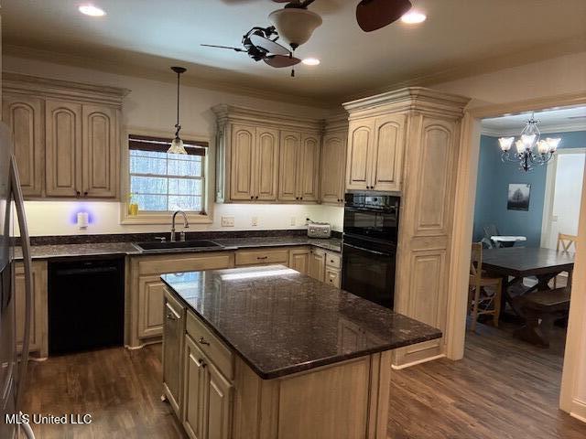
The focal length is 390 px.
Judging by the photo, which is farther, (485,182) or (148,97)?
(485,182)

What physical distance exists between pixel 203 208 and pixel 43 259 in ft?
5.54

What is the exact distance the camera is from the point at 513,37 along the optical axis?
8.89ft

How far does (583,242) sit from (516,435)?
1.39m

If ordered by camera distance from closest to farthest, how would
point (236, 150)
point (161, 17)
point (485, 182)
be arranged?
1. point (161, 17)
2. point (236, 150)
3. point (485, 182)

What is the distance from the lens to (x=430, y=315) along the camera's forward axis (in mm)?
3590

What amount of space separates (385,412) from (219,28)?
2.61m

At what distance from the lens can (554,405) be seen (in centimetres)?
293

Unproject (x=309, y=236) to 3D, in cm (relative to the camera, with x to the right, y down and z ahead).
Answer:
(21, 21, 493)

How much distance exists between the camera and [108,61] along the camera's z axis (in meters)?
3.66

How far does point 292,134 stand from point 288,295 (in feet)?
8.79

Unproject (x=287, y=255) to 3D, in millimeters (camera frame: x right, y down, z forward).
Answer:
(-56, 400, 4348)

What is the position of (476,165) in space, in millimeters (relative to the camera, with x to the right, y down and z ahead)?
(1647, -481, 3529)

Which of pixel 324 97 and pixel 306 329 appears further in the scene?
pixel 324 97

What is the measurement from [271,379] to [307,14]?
1.57 m

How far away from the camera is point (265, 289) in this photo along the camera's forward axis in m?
2.41

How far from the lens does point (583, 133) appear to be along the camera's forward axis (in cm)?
611

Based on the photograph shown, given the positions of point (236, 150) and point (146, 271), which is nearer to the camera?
point (146, 271)

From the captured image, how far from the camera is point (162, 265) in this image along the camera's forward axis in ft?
11.9

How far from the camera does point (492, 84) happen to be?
3303mm

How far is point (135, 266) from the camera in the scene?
3.53 metres

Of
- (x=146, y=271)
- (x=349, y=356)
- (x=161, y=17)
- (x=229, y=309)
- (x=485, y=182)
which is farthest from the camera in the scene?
(x=485, y=182)

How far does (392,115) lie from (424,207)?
84cm
